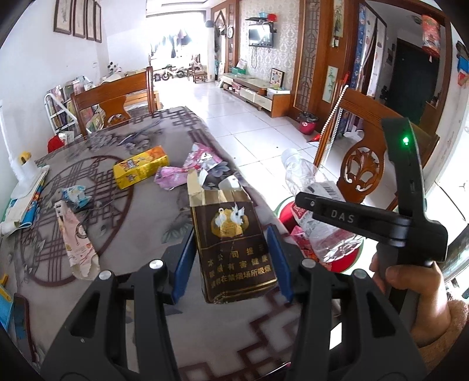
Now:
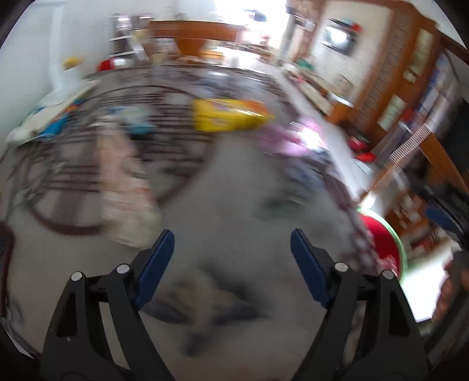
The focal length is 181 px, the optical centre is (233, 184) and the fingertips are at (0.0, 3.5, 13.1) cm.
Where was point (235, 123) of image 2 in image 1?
[143, 173]
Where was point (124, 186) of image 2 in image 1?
[81, 245]
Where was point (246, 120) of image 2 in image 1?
[149, 168]
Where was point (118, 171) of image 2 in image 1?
[76, 237]
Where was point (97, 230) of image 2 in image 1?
[74, 277]
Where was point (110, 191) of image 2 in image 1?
[70, 251]
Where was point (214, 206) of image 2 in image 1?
[134, 242]
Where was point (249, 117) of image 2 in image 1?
[151, 164]
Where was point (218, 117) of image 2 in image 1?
[130, 174]
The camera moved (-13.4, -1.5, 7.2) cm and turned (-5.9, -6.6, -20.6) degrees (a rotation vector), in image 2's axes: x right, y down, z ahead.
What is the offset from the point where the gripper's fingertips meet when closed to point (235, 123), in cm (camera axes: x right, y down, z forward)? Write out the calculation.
In image 1: (143, 173)
Lens distortion: too large to triangulate
Estimated depth ≈ 30.6 cm
Right of the camera ≈ 0.4 cm
Down from the camera ≈ -10.7 cm
Offset = (right, down, depth) - fingertips = (0.4, -10.7, 30.6) - (0.0, 3.5, 13.1) = (0.4, -14.2, 17.5) cm
Between the fingers? no
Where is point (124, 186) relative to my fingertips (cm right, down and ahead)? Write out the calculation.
In image 1: (81, 245)
Lens distortion: too large to triangulate
Estimated depth ≈ 17.3 cm
Right of the camera ≈ -11.9 cm
Down from the camera ≈ 0.3 cm
Offset = (right, down, depth) - fingertips = (-11.9, 0.3, 17.3) - (0.0, 3.5, 13.1) = (-11.9, -3.2, 4.2) cm
Between the fingers? no
